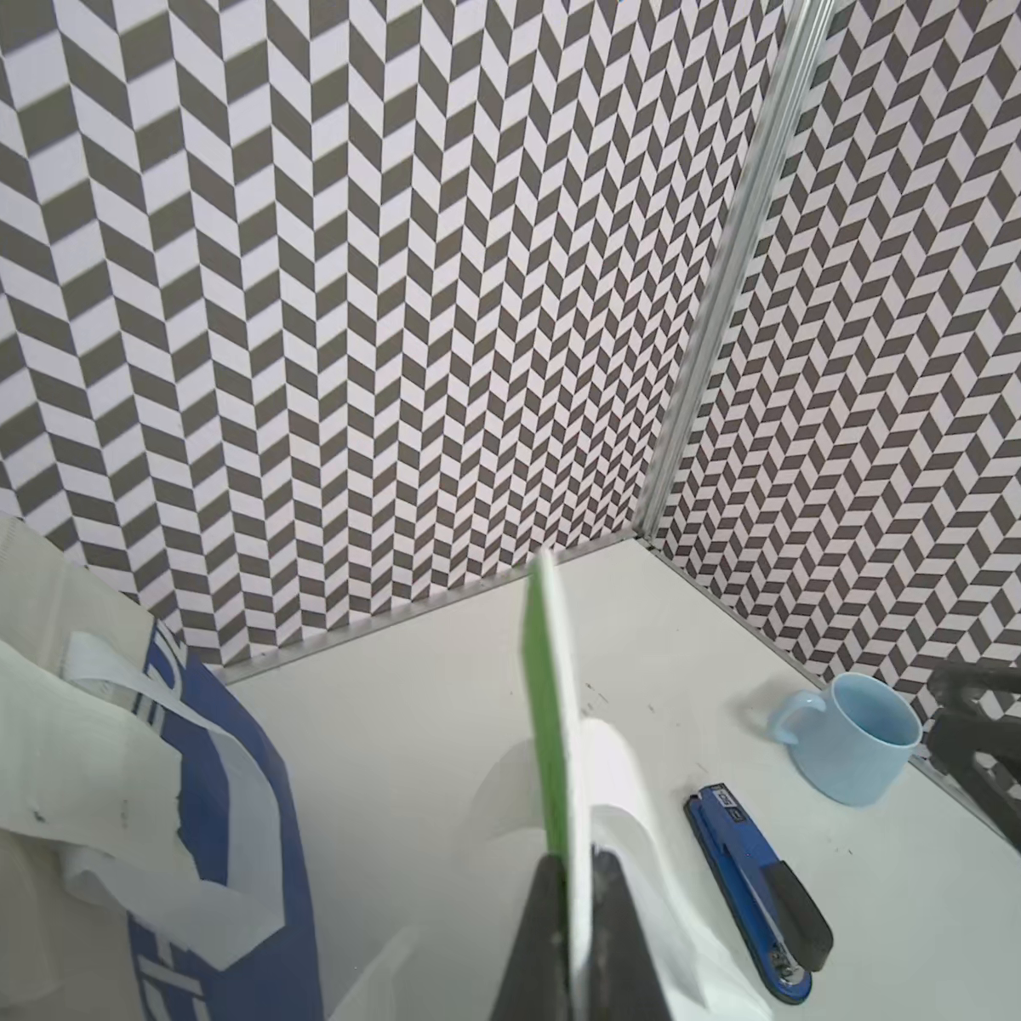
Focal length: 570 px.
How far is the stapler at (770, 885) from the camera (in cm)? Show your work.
Real size: about 5.8 cm
Edges: (729, 905), (794, 875)
Apparent size = sqrt((794 - 729)^2 + (905 - 875)^2) = 72 px
Distance from the camera = focal length * real size / apparent size = 570 * 5.8 / 72 = 45.9 cm
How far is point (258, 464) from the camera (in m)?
0.47
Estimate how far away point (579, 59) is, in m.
0.46
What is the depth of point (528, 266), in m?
0.53
